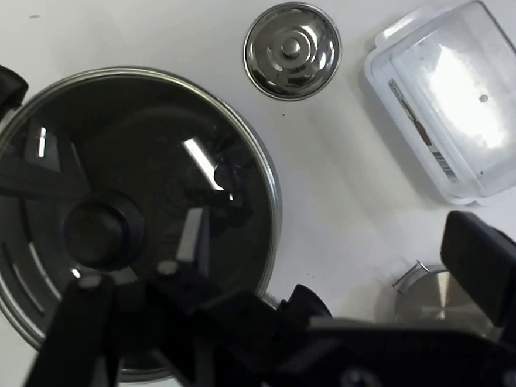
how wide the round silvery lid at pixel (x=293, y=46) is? About 9.4 centimetres
